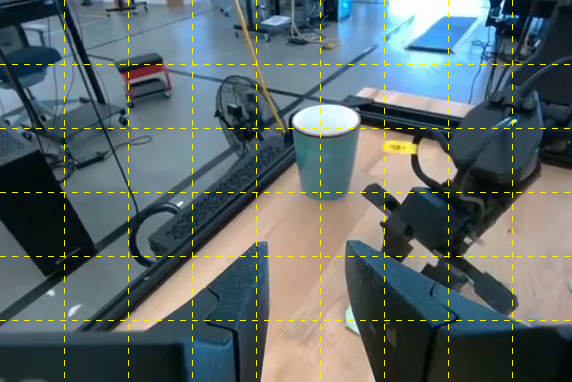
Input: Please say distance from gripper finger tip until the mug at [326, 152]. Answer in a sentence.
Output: The mug at [326, 152] sits 14.4 in from the gripper's fingertips.
